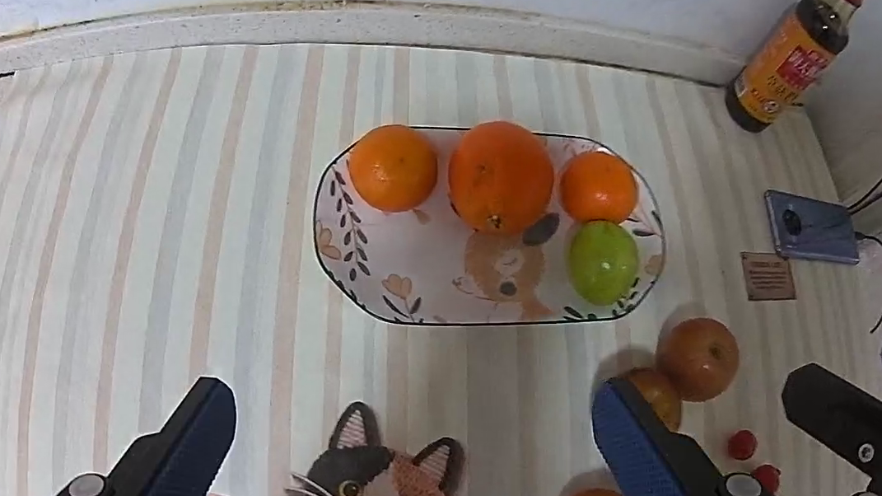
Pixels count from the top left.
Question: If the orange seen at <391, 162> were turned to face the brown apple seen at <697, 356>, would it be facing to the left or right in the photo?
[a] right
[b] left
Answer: a

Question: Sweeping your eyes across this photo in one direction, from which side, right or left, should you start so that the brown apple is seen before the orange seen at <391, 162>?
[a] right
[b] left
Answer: a

